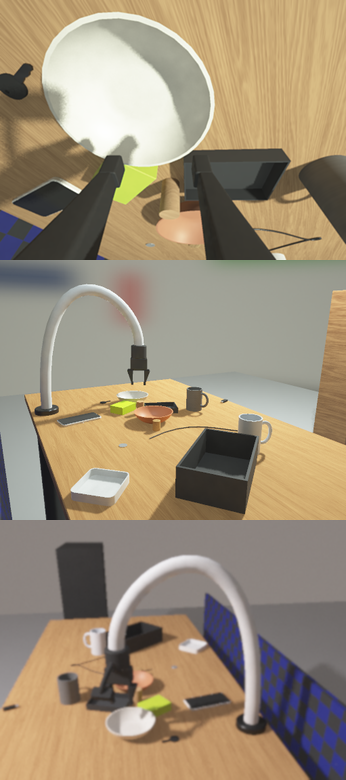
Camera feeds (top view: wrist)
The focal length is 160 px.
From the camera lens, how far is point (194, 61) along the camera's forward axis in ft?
0.368

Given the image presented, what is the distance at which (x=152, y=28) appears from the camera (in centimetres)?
10.2

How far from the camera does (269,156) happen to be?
0.651 feet

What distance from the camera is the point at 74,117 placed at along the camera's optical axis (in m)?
0.155

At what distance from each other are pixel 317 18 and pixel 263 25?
40mm

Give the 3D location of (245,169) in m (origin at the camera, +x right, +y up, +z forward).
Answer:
(0.106, -0.057, 0.231)

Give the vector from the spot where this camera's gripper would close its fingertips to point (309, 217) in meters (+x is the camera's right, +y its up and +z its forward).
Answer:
(0.289, -0.157, 0.218)

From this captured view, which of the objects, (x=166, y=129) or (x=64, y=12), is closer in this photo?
(x=64, y=12)

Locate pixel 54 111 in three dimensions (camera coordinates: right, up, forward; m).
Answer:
(-0.104, 0.016, 0.138)

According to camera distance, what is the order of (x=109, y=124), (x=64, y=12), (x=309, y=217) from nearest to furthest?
1. (x=64, y=12)
2. (x=109, y=124)
3. (x=309, y=217)

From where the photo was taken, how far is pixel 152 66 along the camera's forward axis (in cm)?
14.5

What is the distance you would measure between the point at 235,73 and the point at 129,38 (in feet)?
0.326

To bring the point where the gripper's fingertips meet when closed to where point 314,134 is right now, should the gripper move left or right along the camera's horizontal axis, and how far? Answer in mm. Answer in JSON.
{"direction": "right", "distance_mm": 183}

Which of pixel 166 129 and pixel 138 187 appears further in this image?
pixel 138 187

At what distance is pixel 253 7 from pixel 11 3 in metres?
0.187

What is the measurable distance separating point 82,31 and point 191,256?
0.622 m

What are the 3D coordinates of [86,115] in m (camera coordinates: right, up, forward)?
(-0.089, 0.015, 0.163)

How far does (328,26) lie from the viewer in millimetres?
126

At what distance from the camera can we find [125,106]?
6.74 inches

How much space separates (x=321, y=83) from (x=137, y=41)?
0.581 feet

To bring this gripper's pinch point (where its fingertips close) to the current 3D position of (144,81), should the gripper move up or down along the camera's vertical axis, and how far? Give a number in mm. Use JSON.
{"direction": "up", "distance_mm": 69}

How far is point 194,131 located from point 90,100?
0.360 ft

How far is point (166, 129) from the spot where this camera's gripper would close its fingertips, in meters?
0.080

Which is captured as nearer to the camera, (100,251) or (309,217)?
(309,217)

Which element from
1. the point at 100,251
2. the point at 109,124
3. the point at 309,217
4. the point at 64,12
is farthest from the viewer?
the point at 100,251

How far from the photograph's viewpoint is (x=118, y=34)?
0.386 ft

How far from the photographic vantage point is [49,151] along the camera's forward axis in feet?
0.732
